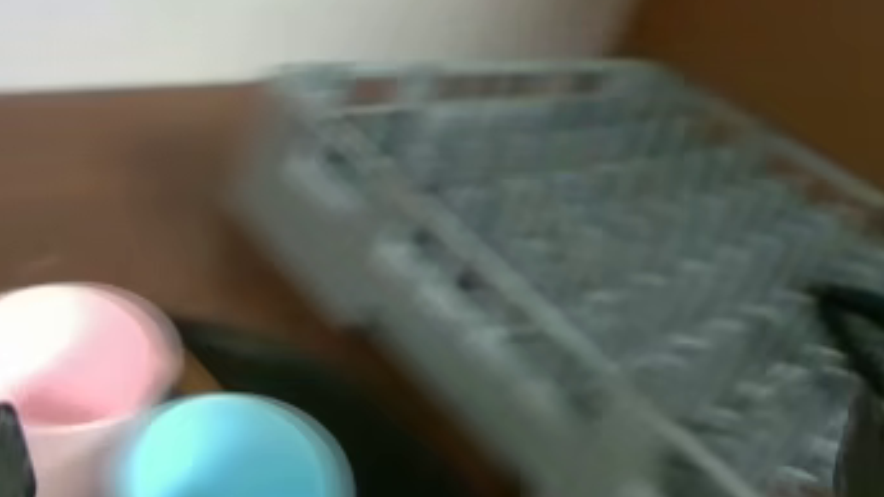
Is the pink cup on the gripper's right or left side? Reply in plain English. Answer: Left for the pink cup.
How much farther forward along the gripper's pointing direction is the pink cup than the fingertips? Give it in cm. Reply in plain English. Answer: About 20 centimeters.
